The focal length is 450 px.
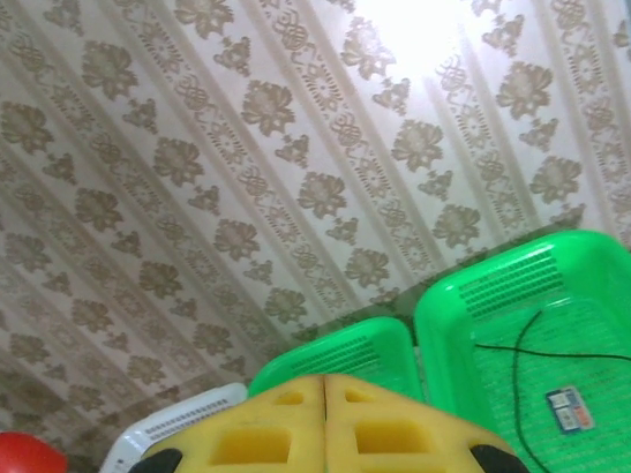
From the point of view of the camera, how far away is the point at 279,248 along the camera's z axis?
651 mm

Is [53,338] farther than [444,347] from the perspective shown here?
Yes

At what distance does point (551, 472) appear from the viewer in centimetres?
46.7

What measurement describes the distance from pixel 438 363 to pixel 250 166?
34.4cm

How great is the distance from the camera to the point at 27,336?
74.1 centimetres

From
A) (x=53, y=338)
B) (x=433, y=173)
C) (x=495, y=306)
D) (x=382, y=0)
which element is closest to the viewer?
(x=382, y=0)

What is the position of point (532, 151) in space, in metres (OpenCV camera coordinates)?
(0.280, -0.109, 0.573)

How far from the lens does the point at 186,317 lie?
28.21 inches

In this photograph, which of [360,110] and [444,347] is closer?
[360,110]

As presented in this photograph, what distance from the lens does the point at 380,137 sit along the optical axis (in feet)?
1.863

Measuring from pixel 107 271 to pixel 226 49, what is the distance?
376mm

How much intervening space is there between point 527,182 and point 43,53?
62.5 centimetres

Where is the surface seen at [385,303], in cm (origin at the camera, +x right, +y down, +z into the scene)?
(10.9, 10.4, 69.7)

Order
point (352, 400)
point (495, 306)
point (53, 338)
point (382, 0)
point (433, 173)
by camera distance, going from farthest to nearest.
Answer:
point (53, 338) > point (495, 306) > point (433, 173) > point (382, 0) > point (352, 400)

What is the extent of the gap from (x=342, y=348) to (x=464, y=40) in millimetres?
446

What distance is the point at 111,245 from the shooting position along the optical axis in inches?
25.70

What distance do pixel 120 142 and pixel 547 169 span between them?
0.556 metres

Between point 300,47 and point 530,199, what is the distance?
0.363 meters

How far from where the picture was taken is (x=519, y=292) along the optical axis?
0.631 meters

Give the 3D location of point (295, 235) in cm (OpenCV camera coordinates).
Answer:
(-2.8, -0.1, 64.0)

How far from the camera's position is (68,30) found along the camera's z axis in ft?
1.676

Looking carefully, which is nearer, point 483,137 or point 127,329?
point 483,137

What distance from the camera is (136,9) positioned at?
0.499m
